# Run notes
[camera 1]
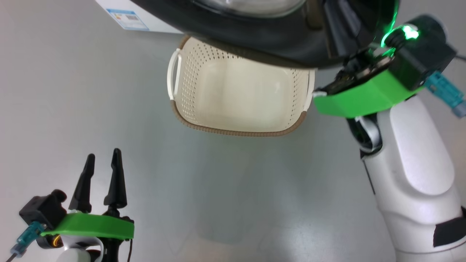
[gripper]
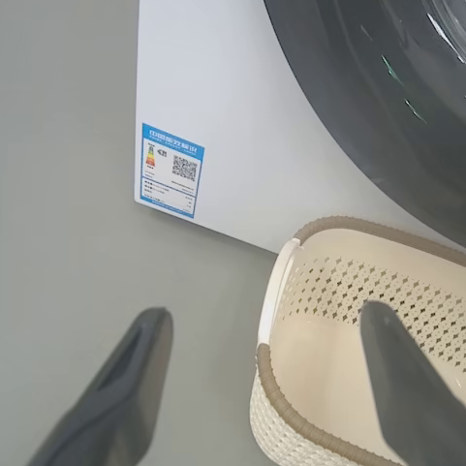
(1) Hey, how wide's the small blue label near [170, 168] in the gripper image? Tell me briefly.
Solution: That'd be about 0.064 m.
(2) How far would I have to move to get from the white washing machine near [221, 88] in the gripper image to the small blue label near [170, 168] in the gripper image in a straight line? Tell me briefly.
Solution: approx 0.115 m
